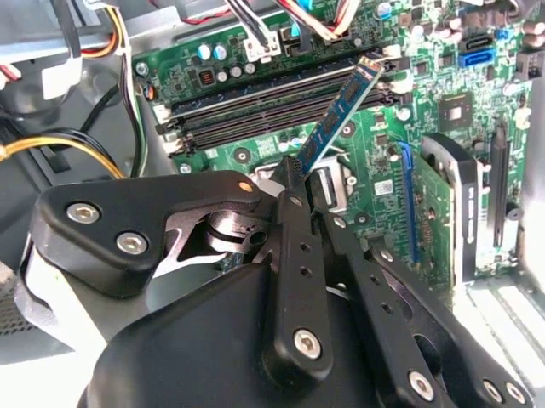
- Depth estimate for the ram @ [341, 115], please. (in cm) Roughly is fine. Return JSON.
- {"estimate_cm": 15}
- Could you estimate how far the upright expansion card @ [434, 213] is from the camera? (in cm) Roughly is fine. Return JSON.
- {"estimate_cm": 20}
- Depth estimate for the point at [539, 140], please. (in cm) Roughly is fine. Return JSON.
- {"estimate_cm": 22}
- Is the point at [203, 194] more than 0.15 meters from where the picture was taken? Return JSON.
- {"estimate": false}
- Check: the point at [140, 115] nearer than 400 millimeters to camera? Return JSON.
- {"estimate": true}
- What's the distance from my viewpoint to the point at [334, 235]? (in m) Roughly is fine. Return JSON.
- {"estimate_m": 0.12}
